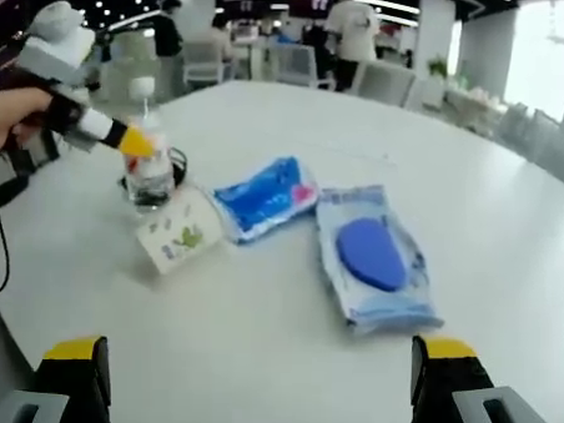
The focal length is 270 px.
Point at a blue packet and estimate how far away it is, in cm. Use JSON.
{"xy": [261, 204], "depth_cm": 33.1}
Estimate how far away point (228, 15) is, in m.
2.616
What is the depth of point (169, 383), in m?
0.174
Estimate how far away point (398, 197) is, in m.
0.372
